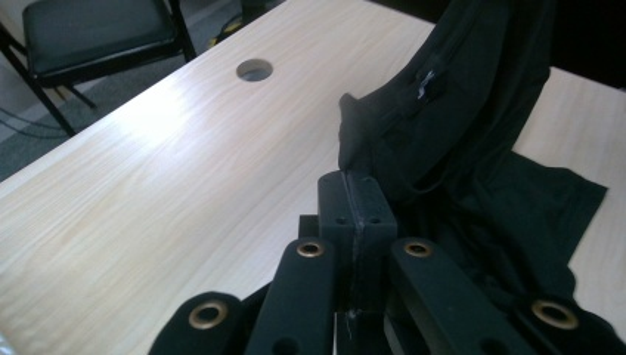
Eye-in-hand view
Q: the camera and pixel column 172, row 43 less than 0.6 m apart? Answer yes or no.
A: No.
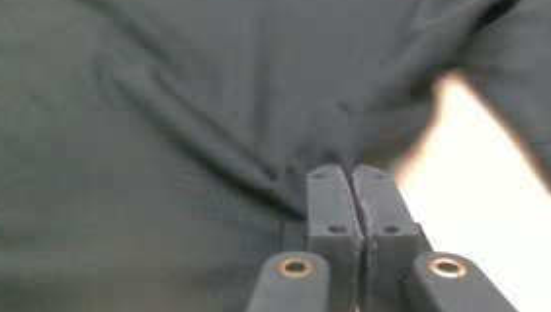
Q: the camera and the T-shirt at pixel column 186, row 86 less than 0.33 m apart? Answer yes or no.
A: Yes.
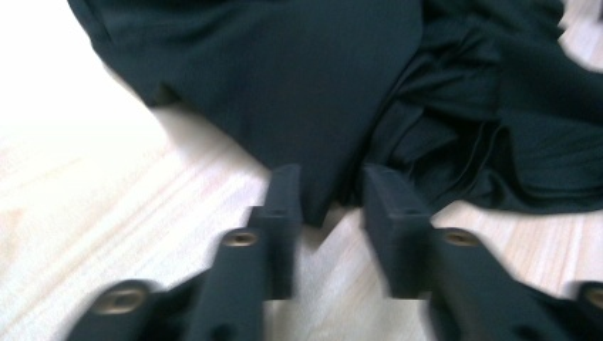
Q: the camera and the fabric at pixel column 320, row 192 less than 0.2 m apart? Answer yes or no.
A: Yes.
